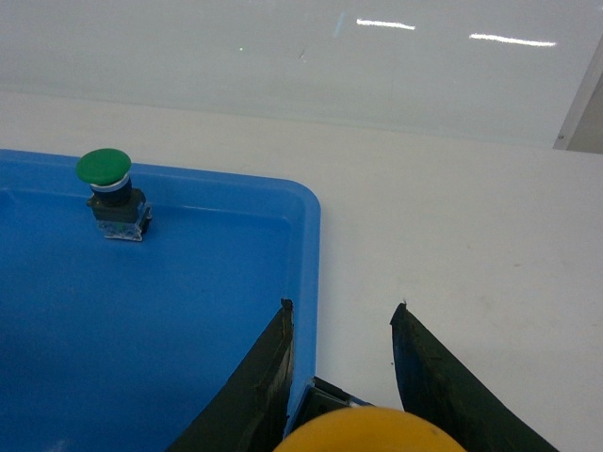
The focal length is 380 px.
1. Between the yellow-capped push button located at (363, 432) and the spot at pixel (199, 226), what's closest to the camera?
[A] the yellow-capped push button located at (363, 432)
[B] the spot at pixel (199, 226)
A
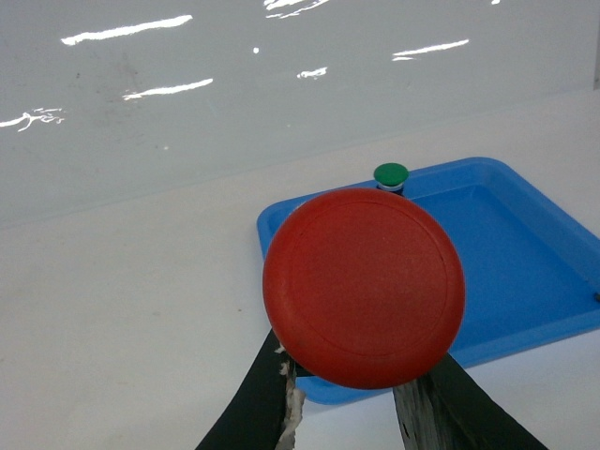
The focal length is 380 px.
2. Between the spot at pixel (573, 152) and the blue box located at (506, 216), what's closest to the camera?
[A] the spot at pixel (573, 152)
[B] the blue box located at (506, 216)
B
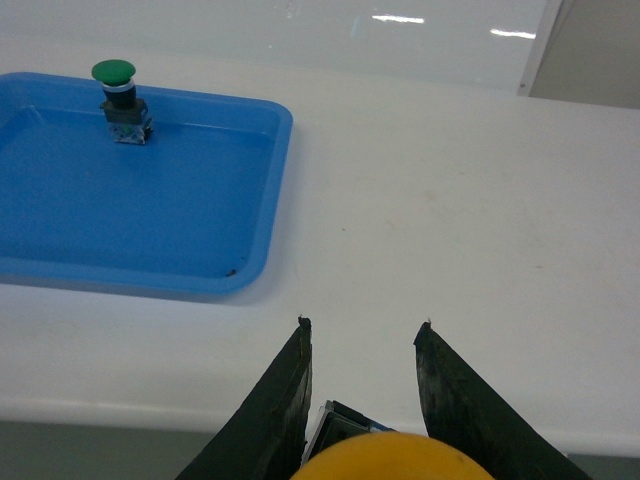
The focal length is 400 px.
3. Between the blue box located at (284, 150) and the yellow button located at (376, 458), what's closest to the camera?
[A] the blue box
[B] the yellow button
B
